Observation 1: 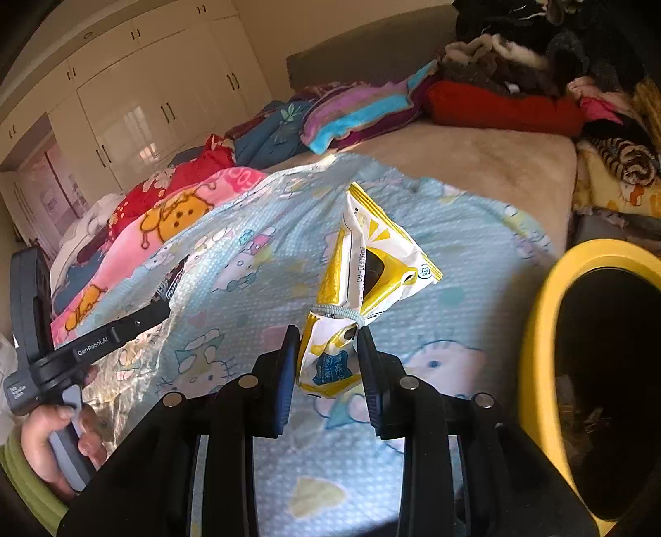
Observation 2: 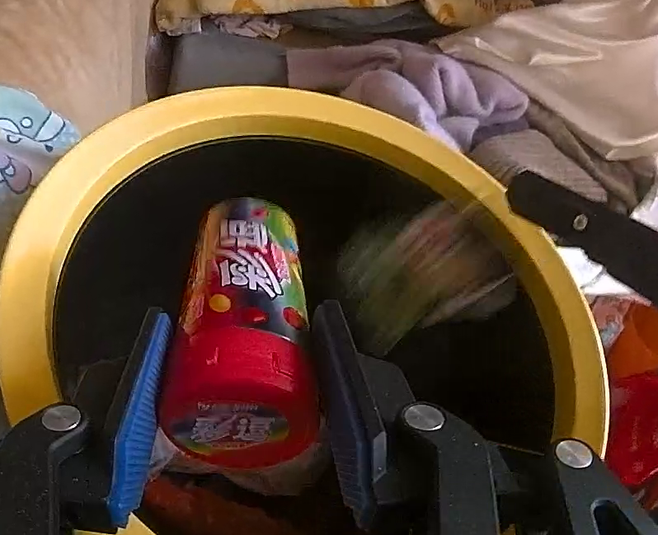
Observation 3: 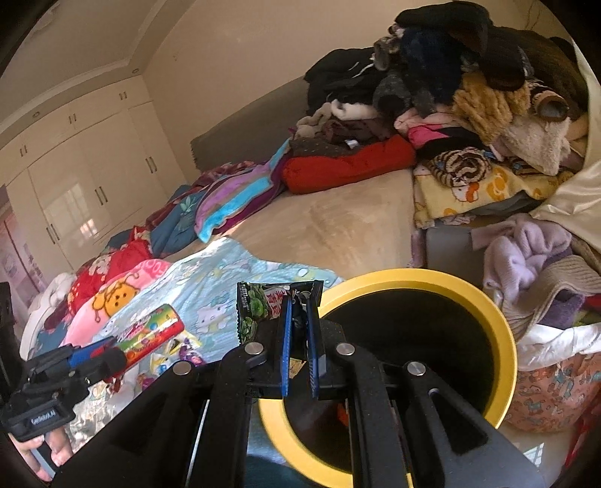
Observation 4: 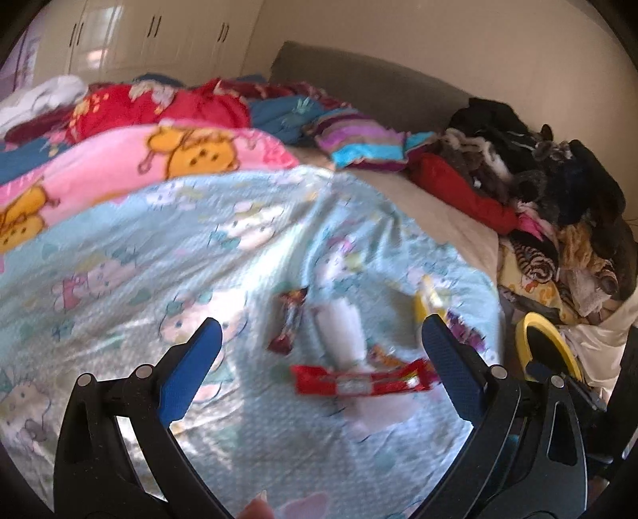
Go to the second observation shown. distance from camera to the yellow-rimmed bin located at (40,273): 0.157 metres
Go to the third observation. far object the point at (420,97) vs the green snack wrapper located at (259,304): The point at (420,97)
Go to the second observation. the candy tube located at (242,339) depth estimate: 0.105 metres
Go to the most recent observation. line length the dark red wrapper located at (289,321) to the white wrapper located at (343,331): 0.052 metres
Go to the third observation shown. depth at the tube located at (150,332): 0.145 metres
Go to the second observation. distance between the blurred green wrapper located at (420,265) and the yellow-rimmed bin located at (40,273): 0.204 metres
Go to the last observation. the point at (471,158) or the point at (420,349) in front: The point at (420,349)
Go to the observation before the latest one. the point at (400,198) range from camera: 0.663 metres
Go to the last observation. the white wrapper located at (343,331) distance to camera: 0.225 metres
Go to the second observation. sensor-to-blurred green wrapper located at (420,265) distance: 0.292 metres
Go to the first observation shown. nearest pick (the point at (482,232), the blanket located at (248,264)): The point at (482,232)
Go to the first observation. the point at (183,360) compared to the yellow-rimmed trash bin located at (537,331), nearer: The yellow-rimmed trash bin located at (537,331)
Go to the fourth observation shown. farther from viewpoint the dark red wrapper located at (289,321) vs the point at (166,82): The point at (166,82)
